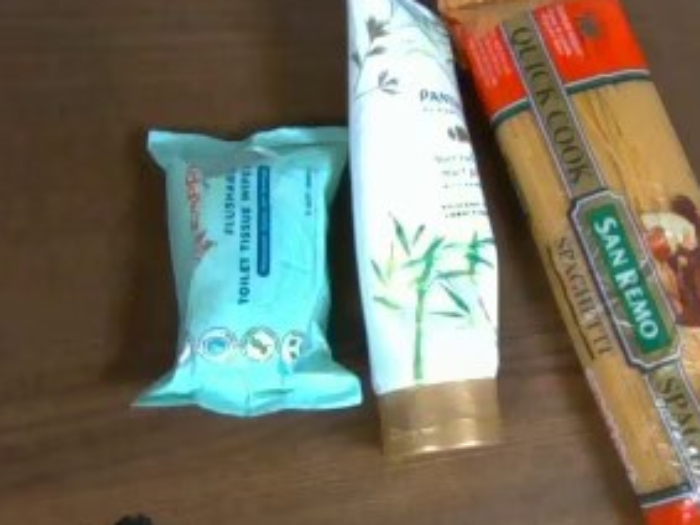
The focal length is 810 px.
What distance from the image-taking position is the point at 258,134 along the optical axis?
14.29 inches

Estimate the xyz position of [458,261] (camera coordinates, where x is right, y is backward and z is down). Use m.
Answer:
(0.045, -0.321, -0.001)

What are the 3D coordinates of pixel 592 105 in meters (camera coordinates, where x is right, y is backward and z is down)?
(0.111, -0.358, -0.072)

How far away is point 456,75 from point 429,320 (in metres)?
0.145

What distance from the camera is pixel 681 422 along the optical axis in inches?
12.38

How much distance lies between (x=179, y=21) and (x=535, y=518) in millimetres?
280

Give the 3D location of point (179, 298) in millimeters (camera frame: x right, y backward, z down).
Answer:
(-68, -340, 15)

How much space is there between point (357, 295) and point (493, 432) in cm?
8.9

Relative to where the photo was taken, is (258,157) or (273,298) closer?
(273,298)

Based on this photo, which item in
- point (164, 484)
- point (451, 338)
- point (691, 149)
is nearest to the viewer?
point (451, 338)

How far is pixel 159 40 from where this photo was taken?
38.9cm

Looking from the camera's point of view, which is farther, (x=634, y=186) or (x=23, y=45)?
(x=23, y=45)

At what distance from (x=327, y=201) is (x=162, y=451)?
0.121m

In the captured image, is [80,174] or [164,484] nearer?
[164,484]

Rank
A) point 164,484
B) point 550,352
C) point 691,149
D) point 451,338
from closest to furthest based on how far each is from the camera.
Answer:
point 451,338 → point 164,484 → point 550,352 → point 691,149

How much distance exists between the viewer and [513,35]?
36.9cm

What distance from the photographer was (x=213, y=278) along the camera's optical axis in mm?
315

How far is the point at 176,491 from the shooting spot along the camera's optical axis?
0.331 metres

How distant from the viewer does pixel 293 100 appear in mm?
385

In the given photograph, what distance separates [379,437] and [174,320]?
100 mm

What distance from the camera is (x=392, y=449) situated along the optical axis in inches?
12.06

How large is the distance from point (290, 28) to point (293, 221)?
118 millimetres

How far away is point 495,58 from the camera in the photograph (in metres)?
0.368
